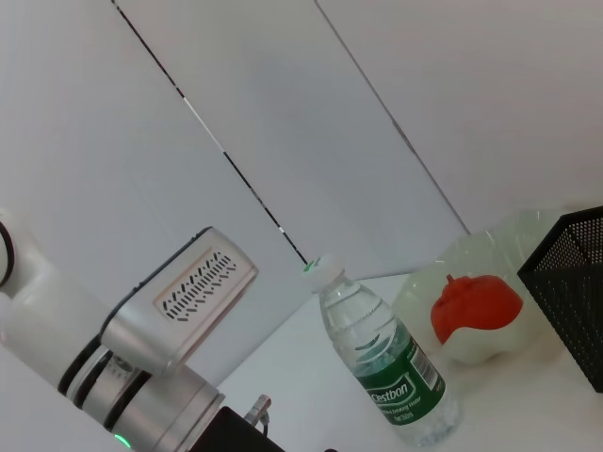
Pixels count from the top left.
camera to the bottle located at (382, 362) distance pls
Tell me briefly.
That's 45.5 cm.
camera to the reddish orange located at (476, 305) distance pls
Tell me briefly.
That's 52.3 cm.
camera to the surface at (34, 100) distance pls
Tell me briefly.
That's 87.8 cm.
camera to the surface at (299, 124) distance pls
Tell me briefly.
That's 81.6 cm.
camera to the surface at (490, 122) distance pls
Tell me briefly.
That's 58.3 cm.
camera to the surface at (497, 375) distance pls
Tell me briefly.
That's 50.0 cm.
